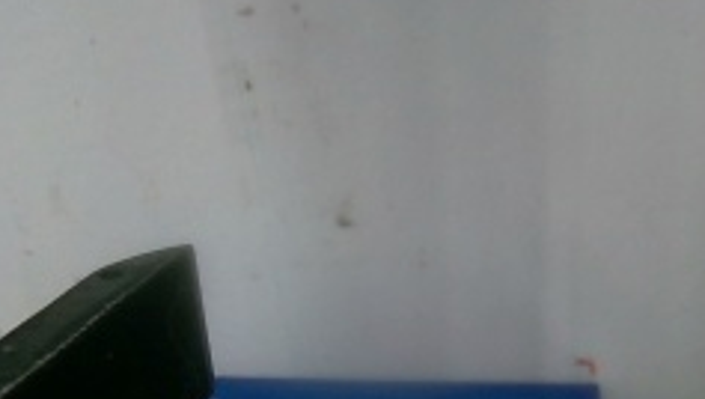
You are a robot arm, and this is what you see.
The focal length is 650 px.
What distance is the spot at pixel column 411, row 314 from the camera at? Measure in mm. -> Around 317 millimeters
Depth-wise, the spot at pixel column 504, row 90 or the spot at pixel column 16, row 78: which comes first? -> The spot at pixel column 504, row 90
Measure how far the spot at pixel column 673, row 209 and the spot at pixel column 72, row 58 are from each other. Measure in mm. -> Around 289 millimeters
distance from the spot at pixel column 411, row 314 to the spot at pixel column 504, row 90? Measure in mm. -> Around 117 millimeters
Please give distance of the spot at pixel column 16, row 78 from the spot at pixel column 420, row 284. Measure in mm. -> Around 222 millimeters
What distance is the spot at pixel column 420, row 284 from the camera at? Measure in mm. -> Around 311 millimeters
Of the spot at pixel column 465, row 391 and the spot at pixel column 673, row 209, which sits deeper in the scene? -> The spot at pixel column 465, row 391
Along the viewing direction, how far away is the spot at pixel column 72, row 58? Measure in mm. -> Around 337 millimeters
